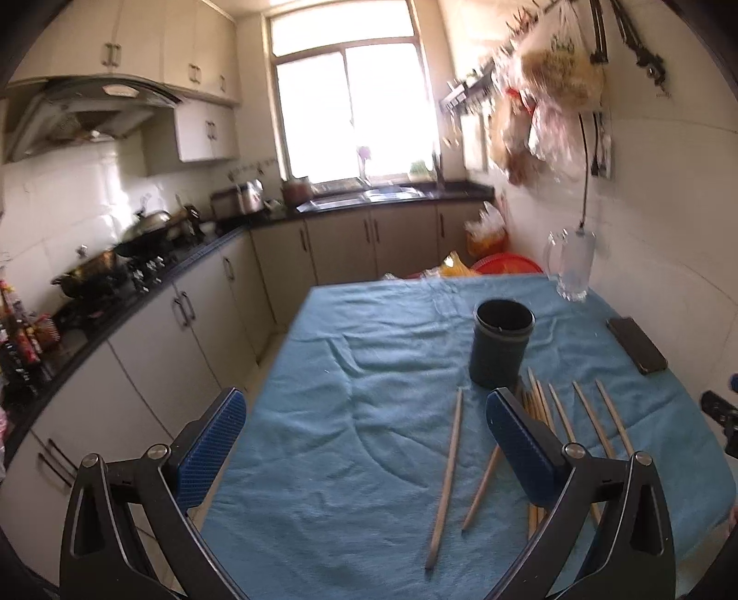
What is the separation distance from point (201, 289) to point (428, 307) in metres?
1.001

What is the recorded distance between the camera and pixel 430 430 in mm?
308

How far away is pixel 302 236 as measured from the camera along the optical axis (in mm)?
1573

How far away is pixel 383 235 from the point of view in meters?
1.548

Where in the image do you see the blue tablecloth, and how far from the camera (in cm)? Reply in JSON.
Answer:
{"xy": [369, 351], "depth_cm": 45.9}

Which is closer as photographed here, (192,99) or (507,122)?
(507,122)

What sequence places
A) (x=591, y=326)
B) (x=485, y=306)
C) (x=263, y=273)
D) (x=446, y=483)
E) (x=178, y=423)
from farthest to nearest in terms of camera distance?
(x=263, y=273)
(x=178, y=423)
(x=591, y=326)
(x=485, y=306)
(x=446, y=483)

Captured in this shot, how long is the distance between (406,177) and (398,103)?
597 millimetres

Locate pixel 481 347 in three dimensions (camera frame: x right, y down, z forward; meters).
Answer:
(0.145, 0.051, 0.338)

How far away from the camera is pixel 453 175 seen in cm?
178.6

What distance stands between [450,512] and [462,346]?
276 millimetres

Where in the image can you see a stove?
(98,304)

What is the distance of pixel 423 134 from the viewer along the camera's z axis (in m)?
1.789

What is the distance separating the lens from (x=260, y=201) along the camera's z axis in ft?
5.303

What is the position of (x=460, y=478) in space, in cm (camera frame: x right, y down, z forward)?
(9.7, 17.8, 24.6)

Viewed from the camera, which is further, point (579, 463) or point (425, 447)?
point (425, 447)

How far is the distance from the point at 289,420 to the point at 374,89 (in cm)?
219.0

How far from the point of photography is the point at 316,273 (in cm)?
168.4

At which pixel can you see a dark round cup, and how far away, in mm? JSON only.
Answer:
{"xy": [501, 351], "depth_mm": 317}

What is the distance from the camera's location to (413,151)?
1.858 meters
